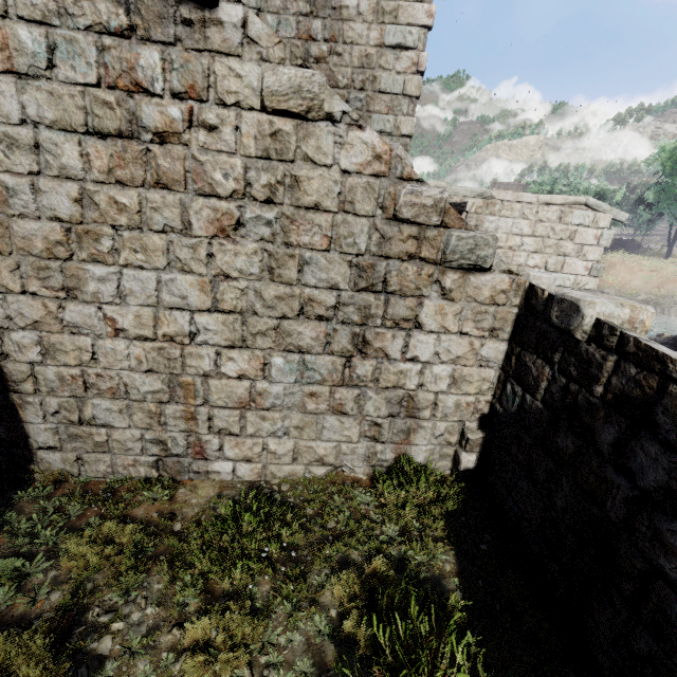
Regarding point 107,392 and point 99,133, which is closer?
point 99,133

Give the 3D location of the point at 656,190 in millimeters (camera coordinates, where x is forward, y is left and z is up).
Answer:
(32688, -30696, 14250)

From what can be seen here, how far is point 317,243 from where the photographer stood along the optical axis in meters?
4.31

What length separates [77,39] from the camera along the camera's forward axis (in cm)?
349

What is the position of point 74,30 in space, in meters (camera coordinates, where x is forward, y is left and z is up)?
(3.46, 2.70, 3.16)

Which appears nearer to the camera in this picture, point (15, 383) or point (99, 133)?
point (99, 133)

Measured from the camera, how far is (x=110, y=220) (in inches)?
159

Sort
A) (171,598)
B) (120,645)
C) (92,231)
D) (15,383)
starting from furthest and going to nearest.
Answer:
(15,383)
(92,231)
(171,598)
(120,645)

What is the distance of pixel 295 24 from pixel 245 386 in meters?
8.10

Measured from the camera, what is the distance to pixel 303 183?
407 centimetres

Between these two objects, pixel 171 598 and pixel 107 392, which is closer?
pixel 171 598

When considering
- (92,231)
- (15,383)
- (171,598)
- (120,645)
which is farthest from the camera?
(15,383)

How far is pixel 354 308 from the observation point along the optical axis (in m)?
4.62

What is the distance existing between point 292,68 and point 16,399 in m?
5.59

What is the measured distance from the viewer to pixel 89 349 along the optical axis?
4527 mm

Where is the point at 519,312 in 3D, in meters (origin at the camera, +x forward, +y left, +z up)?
(4.81, -2.58, 0.37)

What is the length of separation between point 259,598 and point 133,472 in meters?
2.88

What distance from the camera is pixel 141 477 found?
5.30m

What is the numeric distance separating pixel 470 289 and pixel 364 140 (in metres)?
2.35

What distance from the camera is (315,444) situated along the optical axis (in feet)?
17.3

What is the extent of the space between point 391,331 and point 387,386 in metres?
0.86

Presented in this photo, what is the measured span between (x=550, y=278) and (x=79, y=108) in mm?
6213

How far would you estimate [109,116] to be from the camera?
3717 millimetres
